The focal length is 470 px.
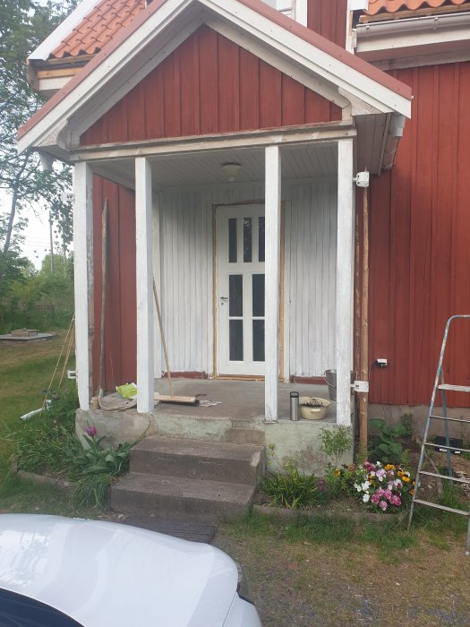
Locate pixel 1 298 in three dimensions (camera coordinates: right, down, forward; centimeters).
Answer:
(-852, -54, 1725)

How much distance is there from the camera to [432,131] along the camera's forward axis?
550 centimetres

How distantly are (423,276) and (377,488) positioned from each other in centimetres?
276

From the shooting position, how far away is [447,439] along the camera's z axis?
14.0 feet

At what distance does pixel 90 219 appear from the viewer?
4.89m

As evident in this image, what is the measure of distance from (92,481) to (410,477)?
2815mm

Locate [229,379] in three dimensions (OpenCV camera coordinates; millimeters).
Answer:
(-73, 898, 6449)

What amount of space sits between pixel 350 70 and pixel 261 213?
2.70 m

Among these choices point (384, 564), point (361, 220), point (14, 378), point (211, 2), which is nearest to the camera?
point (384, 564)

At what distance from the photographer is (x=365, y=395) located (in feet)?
14.5

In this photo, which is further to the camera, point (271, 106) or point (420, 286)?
point (420, 286)

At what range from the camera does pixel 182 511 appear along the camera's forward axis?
3.84 meters

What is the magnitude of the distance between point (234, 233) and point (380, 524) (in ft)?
13.5

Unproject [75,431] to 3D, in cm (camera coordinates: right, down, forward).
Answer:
(-173, 128, 513)

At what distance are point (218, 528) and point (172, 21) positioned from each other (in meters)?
4.38

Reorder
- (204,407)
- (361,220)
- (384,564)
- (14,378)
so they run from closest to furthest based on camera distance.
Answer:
(384,564)
(204,407)
(361,220)
(14,378)

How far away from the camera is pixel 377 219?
571cm

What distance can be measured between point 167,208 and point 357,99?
3370 mm

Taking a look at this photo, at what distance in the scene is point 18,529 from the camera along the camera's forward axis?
78.0 inches

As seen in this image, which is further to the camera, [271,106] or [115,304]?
[115,304]

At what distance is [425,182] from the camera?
5551 millimetres

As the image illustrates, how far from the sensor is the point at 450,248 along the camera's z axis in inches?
217

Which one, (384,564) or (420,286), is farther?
(420,286)
